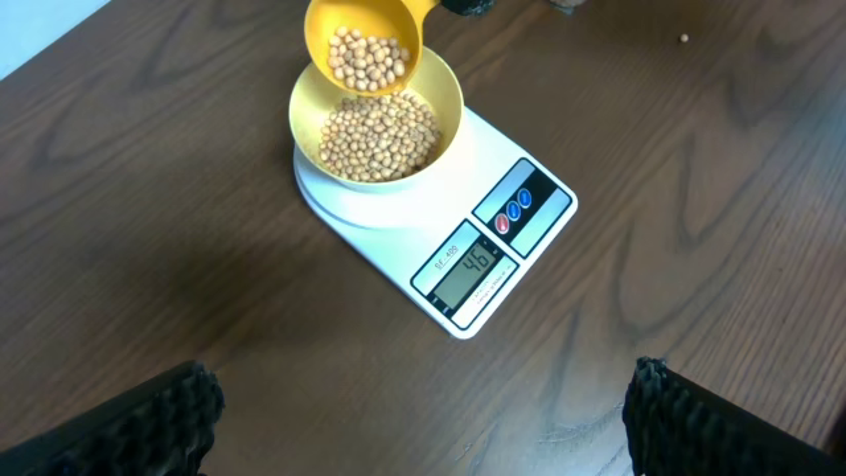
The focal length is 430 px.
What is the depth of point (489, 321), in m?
0.328
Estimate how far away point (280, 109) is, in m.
0.388
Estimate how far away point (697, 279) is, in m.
0.341
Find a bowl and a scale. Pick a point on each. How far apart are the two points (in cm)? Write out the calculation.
Bowl: at (315, 97), depth ≈ 31.5 cm
Scale: at (454, 236), depth ≈ 32.8 cm
Offset across the image ≈ 14.5 cm
Depth offset = 32.8 − 31.5 = 1.3 cm
Distance = √(offset across the image² + depth offset²) = √(14.5² + 1.3²) = 14.6 cm
